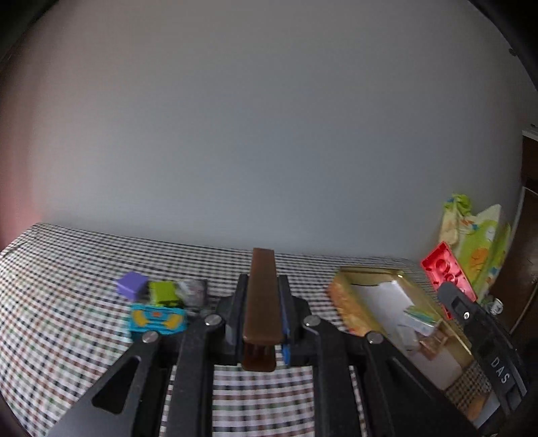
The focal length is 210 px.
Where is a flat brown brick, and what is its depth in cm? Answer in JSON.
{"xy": [261, 302], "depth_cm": 9.5}
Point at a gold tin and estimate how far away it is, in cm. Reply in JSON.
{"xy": [370, 278], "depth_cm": 40.4}
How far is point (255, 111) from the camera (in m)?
0.361
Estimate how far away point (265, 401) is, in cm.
16.2
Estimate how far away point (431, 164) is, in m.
0.512
